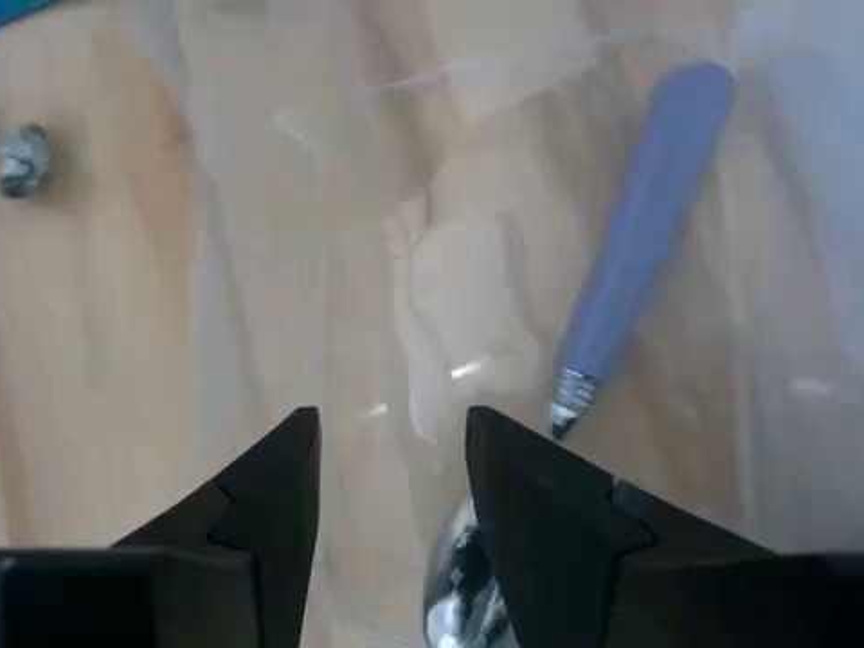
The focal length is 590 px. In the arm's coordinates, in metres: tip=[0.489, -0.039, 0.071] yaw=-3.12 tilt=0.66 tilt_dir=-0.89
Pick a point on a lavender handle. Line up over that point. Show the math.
Lavender handle: at (638, 254)
Where the gripper would land: (484, 422)
Offset right in the image ~ 0.043 m
Offset up in the image ~ 0.043 m
Image right, in the arm's axes = (cos(yaw), sin(yaw)) = (cos(-3.12), sin(-3.12)) = (-1.000, -0.022)
Image up, in the arm's axes = (-sin(yaw), cos(yaw)) = (0.022, -1.000)
Move = offset right * image right + offset up * image up = 0.043 * (-1.000, -0.022) + 0.043 * (0.022, -1.000) = (-0.042, -0.044) m
Goal = tip + move = (0.489, -0.039) + (-0.042, -0.044) = (0.447, -0.083) m
Length of the move = sqrt((-0.042)**2 + (-0.044)**2) = 0.061 m
Lined up before moving (within 0.02 m)? 0.061 >= 0.02, so no
